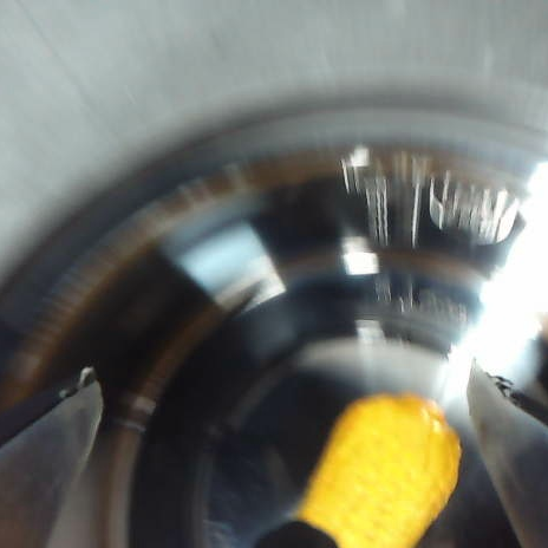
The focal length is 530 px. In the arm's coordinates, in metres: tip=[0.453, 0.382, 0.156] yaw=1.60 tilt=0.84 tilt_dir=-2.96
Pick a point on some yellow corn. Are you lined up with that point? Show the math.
Yellow corn: pixel (386, 478)
Where the gripper would land, going straight down: (332, 459)
Gap right in the image ≈ 0.023 m
Gap up in the image ≈ -0.018 m
Image right, in the arm's axes = (cos(yaw), sin(yaw)) = (cos(1.60), sin(1.60)) = (-0.029, 1.000)
Image up, in the arm's axes = (-sin(yaw), cos(yaw)) = (-1.000, -0.029)
Move = gap right × image right + gap up × image up = 0.023 × (-0.029, 1.000) + (-0.018) × (-1.000, -0.029) = (0.017, 0.024) m
Goal = tip + move = (0.453, 0.382) + (0.017, 0.024) = (0.470, 0.406) m
Distance to move = √(0.017² + 0.024²) = 0.029 m
Lined up (within 0.02 m)? 0.029 ≥ 0.02, so no
